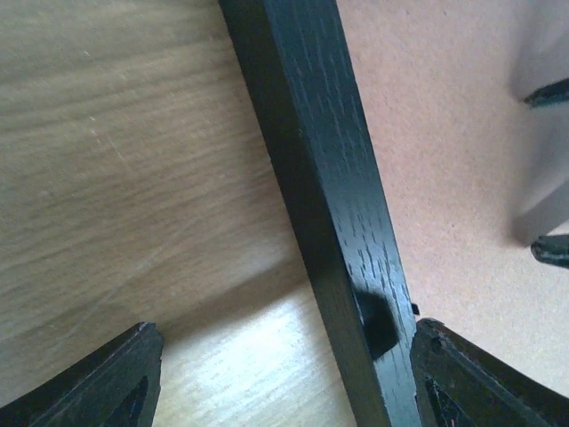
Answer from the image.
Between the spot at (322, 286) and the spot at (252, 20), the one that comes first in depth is the spot at (252, 20).
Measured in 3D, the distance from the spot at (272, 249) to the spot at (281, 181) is 2.1 cm.
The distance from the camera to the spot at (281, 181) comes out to 10.3 cm.
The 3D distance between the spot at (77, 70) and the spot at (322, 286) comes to 8.6 cm.
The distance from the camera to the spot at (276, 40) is 7.6 cm.
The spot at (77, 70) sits 8.2 cm from the camera.
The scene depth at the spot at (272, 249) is 10.9 cm.
